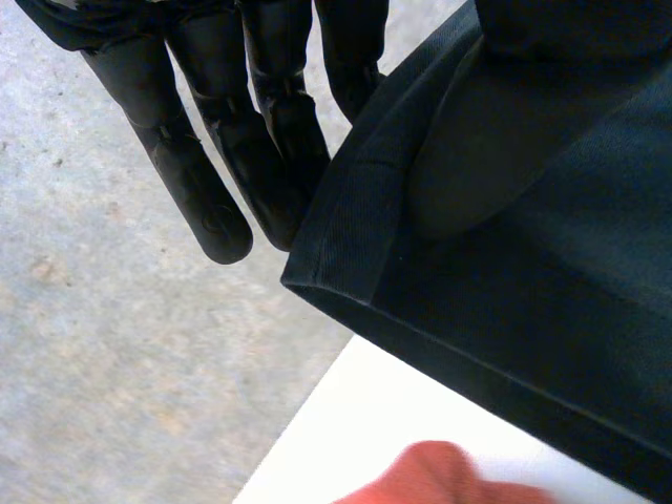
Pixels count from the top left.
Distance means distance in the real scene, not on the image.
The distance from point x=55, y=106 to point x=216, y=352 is 0.422 meters.
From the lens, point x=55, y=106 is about 0.566 meters away.
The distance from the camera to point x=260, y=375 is 0.686 meters.
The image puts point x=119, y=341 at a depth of 0.607 meters.
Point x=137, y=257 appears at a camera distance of 0.612 meters.
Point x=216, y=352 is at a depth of 0.658 meters.
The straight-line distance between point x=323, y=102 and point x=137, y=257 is 0.391 meters.
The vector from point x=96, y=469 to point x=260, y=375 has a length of 0.270 meters.
